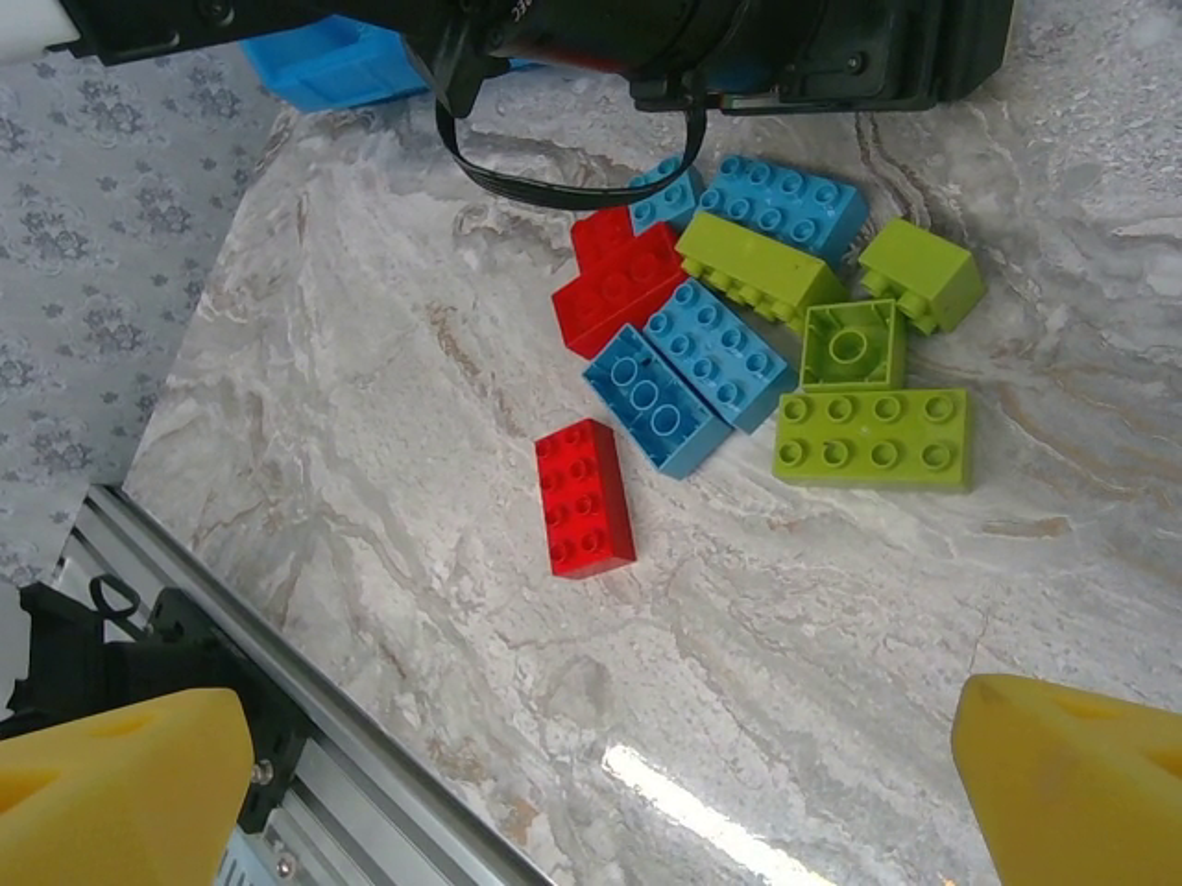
(1) Does nudging the lone red lego at (586, 495) on its left side, as the camera sees it, move it farther or closer, relative to the metal rail at (357, 763)? Answer in JSON.
Solution: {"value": "farther"}
(2) If the image were mirrored left-to-right, which side would the lone red lego at (586, 495) be on relative to the metal rail at (357, 763), right or left? Answer in JSON.
Solution: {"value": "left"}
